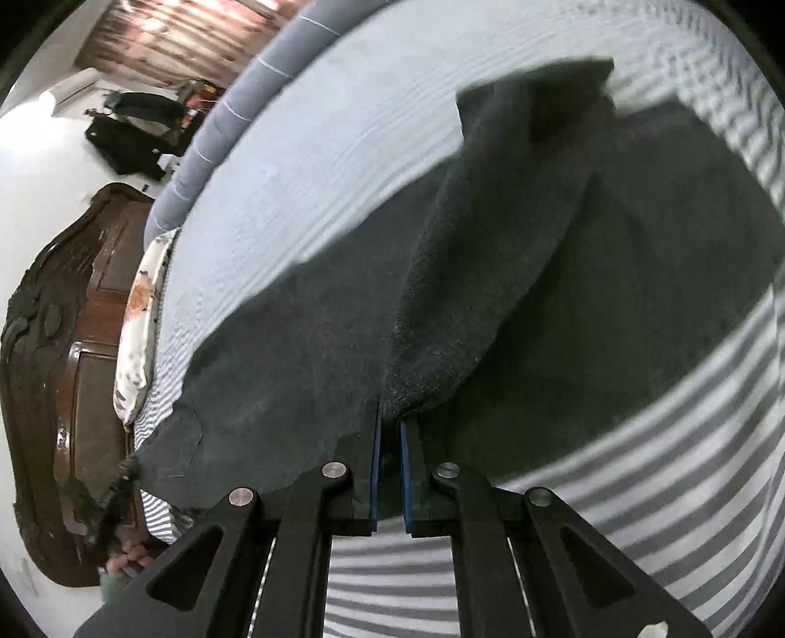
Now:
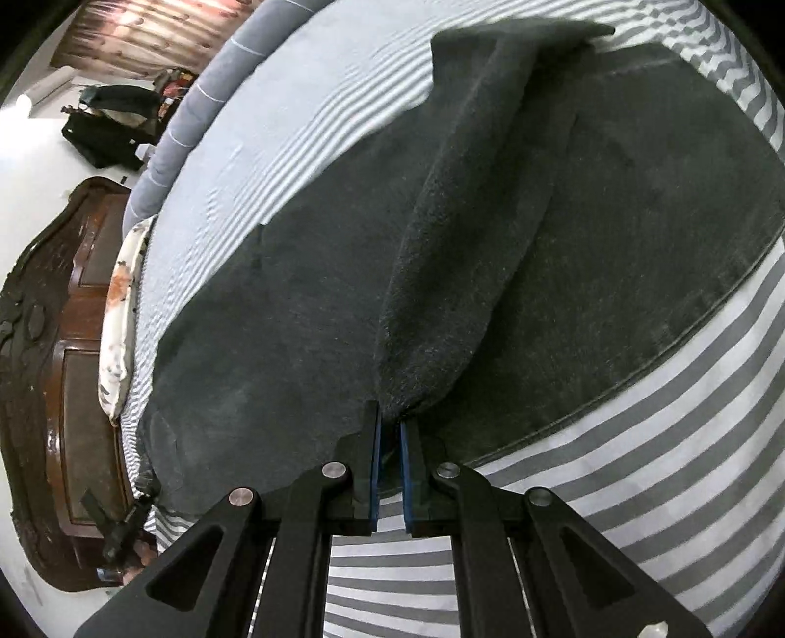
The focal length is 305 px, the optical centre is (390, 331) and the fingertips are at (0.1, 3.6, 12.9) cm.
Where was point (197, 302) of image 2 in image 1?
[230, 319]
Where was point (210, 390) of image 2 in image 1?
[233, 399]
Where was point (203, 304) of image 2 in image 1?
[235, 318]
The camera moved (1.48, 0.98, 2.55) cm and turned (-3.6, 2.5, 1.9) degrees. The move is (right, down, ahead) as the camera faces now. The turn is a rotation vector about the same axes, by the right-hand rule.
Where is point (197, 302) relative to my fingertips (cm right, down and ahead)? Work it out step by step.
Same point in image 1: (230, 319)
Lens distortion: too large to triangulate
Estimated depth ≈ 26.5 cm
Right of the camera ≈ -19.7 cm
Down from the camera ≈ -3.0 cm
From the fingertips = (right, down, depth) - fingertips = (-19.7, -3.0, 26.5) - (0.1, 3.6, 12.9) = (-19.8, -6.6, 13.6) cm
Is that point where the fingertips would close? no
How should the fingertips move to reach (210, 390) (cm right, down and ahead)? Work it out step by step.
Same point in image 1: (233, 399)
Lens distortion: too large to triangulate
Estimated depth ≈ 24.2 cm
Right of the camera ≈ -16.7 cm
Down from the camera ≈ 5.5 cm
From the fingertips = (right, down, depth) - fingertips = (-16.7, 5.5, 24.2) - (0.1, 3.6, 12.9) = (-16.8, 1.9, 11.3) cm
Is that point where the fingertips would close? no
